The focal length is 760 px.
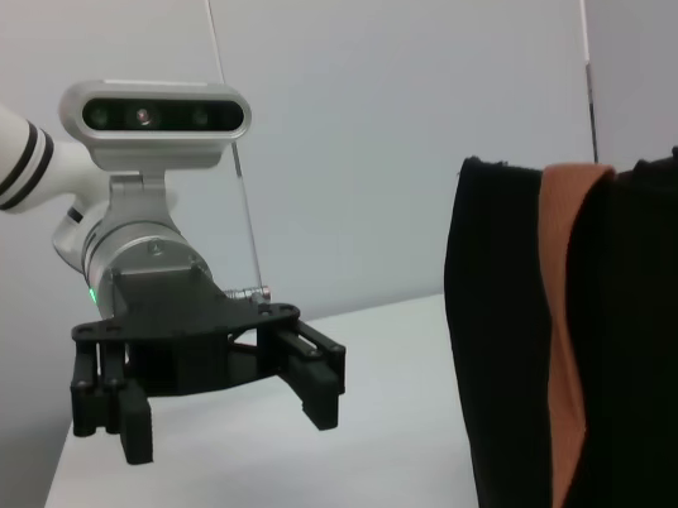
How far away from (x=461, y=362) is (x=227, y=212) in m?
0.527

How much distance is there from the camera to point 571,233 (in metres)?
0.279

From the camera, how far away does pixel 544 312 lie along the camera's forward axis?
29.1 cm

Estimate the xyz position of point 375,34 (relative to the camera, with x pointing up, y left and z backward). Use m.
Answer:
(0.234, -0.038, -0.819)

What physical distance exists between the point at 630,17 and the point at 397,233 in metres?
0.334

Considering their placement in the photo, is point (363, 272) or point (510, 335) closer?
point (510, 335)

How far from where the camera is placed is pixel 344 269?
0.859 meters

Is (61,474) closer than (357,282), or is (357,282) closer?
(61,474)

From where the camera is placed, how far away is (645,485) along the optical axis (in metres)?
0.256

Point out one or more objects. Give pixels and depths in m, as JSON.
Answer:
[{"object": "bag", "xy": [644, 368], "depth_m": 0.254}]

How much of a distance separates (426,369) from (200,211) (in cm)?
31.0

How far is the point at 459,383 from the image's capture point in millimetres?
331

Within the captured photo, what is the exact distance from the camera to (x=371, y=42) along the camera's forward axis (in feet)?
2.688

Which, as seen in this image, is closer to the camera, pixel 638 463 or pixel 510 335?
pixel 638 463

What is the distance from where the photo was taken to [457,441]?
515mm

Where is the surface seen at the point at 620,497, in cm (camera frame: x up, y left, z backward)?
(-8.4, -9.7, -26.6)

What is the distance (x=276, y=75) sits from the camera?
803 millimetres

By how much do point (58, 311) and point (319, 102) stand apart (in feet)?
1.150
